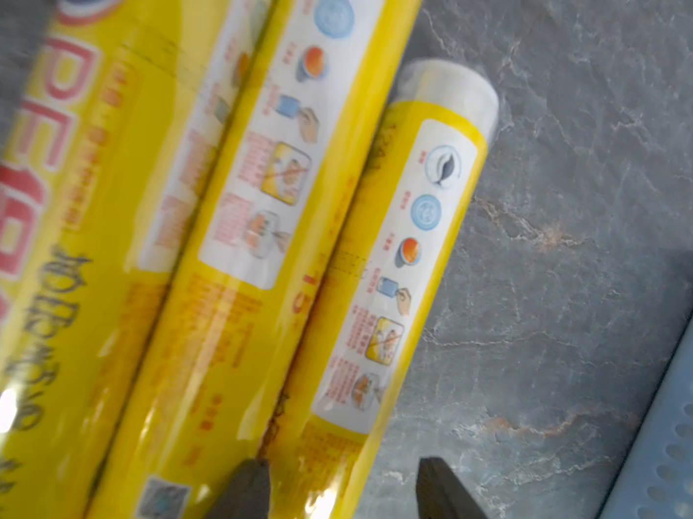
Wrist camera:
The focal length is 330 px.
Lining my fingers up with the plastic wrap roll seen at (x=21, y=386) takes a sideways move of 0.064 m to the left.
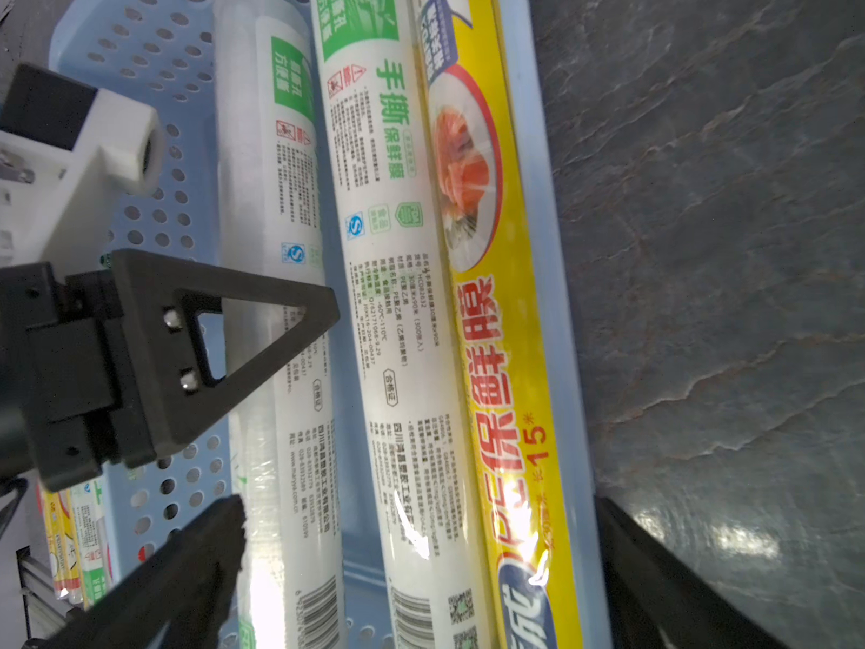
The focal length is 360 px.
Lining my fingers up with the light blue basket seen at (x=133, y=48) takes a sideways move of 0.158 m to the left.
